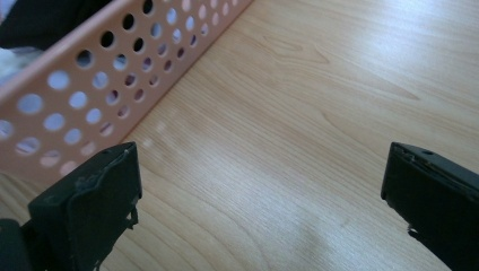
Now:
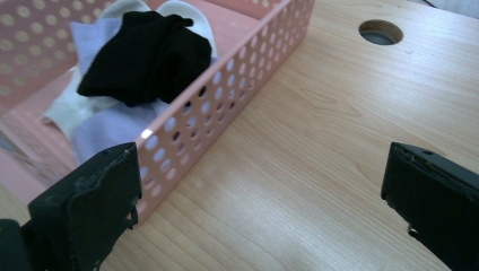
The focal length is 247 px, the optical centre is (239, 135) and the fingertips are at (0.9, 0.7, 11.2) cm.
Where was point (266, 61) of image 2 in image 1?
[220, 2]
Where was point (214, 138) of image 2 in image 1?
[163, 92]
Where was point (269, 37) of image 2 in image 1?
out of view
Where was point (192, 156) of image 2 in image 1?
[136, 111]
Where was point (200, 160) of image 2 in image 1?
[147, 117]
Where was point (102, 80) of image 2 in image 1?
[20, 26]
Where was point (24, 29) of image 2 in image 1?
out of view
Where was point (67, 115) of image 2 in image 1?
out of view
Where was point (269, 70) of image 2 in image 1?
[226, 15]
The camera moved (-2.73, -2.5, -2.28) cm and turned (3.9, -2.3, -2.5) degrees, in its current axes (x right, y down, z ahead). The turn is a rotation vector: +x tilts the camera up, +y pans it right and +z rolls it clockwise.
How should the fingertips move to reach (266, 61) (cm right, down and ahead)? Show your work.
Same point in image 1: (220, 2)
Lens distortion: small
Corrected for the turn = (220, 2) rotated by (-3.9, 2.3, 2.5) degrees = (236, 23)
Parallax in y = 23 - 61 = -38 px
Pixels from centre = 23 - 135 = -112 px
Depth = (focal length * move down - pixels from centre * move ahead) / parallax = (247 * (-2.5) - (-112) * (-2.28)) / (-38) = (-617.5 - 255.36) / (-38) = -872.86 / (-38) = 23.0 cm
Right of the camera = (x - centre x) * depth / focal length = (266 - 239) * 23.0 / 247 = 2.5 cm
Down from the camera = (y - centre y) * depth / focal length = (61 - 135) * 23.0 / 247 = -6.9 cm
Offset = (right, down, depth) - fingertips = (2.5, -6.9, 23.0) - (0.9, 0.7, 11.2) = (1.6, -7.6, 11.8) cm
Is that point where the fingertips would close? no
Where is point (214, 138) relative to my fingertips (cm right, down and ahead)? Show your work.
Same point in image 1: (163, 92)
Lens distortion: small
Corrected for the turn = (163, 92) rotated by (-3.9, 2.3, 2.5) degrees = (176, 107)
Parallax in x = 176 - 214 = -38 px
Pixels from centre = 176 - 239 = -63 px
Depth = (focal length * move right - pixels from centre * move ahead) / parallax = (247 * (-2.73) - (-63) * (-2.28)) / (-38) = (-674.31 - 143.64) / (-38) = -817.95 / (-38) = 21.5 cm
Right of the camera = (x - centre x) * depth / focal length = (214 - 239) * 21.5 / 247 = -2.2 cm
Down from the camera = (y - centre y) * depth / focal length = (138 - 135) * 21.5 / 247 = 0.3 cm
Offset = (right, down, depth) - fingertips = (-2.2, 0.3, 21.5) - (0.9, 0.7, 11.2) = (-3.1, -0.4, 10.3) cm
Is that point where the fingertips would close? no
